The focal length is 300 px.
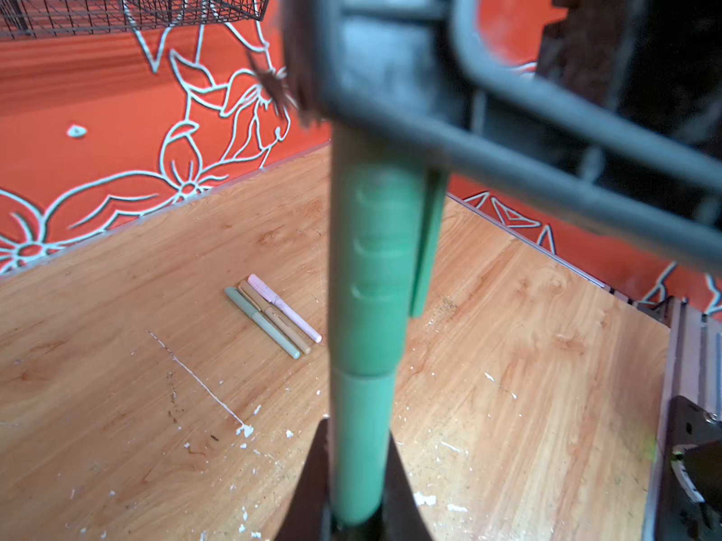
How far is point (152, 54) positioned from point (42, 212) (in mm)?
256

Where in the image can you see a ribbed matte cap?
(375,263)

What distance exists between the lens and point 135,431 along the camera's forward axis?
301mm

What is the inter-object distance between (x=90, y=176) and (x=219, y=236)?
0.192 metres

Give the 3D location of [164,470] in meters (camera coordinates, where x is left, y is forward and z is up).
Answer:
(0.188, 0.287, -0.179)

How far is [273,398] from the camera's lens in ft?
1.127

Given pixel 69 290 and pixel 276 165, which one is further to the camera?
pixel 276 165

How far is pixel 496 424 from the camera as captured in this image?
0.368 m

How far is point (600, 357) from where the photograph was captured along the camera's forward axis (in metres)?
0.453

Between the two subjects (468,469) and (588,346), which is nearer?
(468,469)

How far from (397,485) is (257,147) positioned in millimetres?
650

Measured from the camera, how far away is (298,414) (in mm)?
338

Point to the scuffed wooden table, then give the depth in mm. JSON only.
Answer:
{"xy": [70, 374], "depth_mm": 323}

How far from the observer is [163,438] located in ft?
0.991

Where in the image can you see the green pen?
(362, 421)

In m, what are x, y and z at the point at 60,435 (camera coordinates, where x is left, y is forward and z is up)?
(0.295, 0.288, -0.151)

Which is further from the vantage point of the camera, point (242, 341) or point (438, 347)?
point (438, 347)

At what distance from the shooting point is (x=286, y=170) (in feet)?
2.061

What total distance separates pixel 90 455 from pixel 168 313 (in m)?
0.153

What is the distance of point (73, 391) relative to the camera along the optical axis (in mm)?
313
